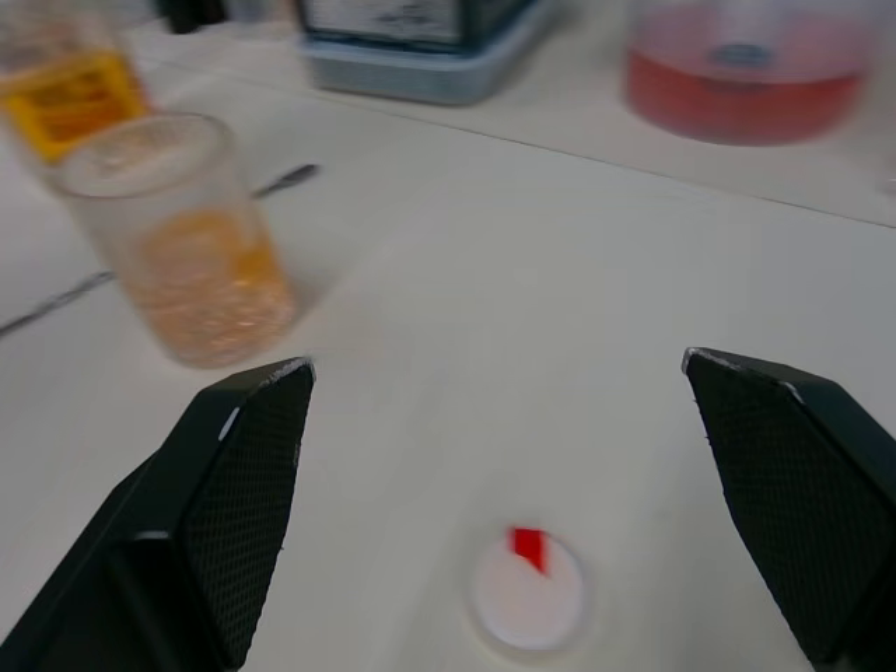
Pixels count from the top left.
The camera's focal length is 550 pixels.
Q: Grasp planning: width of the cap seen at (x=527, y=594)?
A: About 3.8 centimetres
